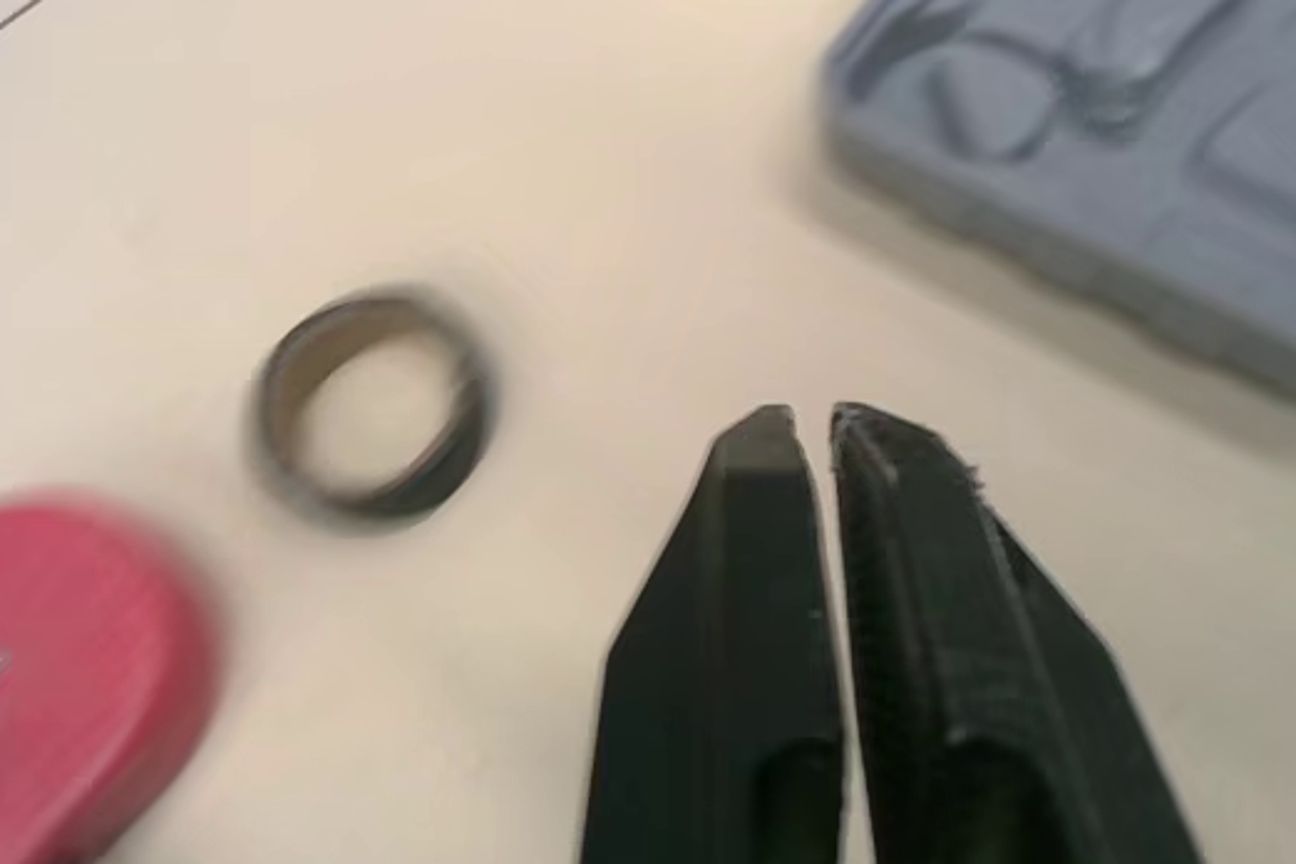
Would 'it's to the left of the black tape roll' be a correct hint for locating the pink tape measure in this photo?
yes

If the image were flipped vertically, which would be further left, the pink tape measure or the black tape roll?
the pink tape measure

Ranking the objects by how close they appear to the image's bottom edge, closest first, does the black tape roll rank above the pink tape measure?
no

